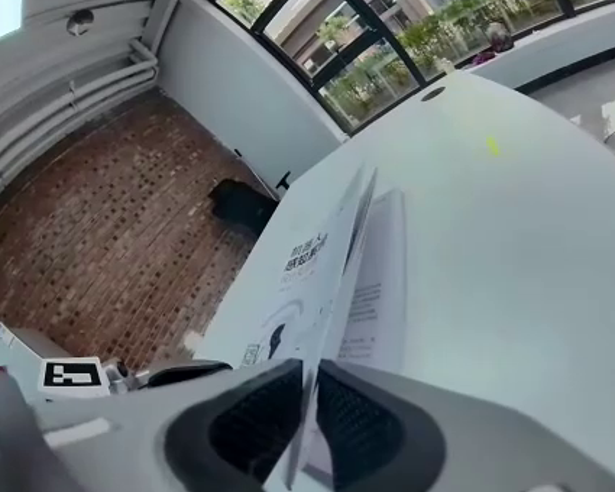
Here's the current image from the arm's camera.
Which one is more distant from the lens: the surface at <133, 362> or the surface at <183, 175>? the surface at <183, 175>
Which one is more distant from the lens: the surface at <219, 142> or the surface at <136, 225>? the surface at <219, 142>
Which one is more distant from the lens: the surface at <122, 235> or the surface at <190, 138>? the surface at <190, 138>
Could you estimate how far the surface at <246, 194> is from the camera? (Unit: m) approx. 2.12 meters
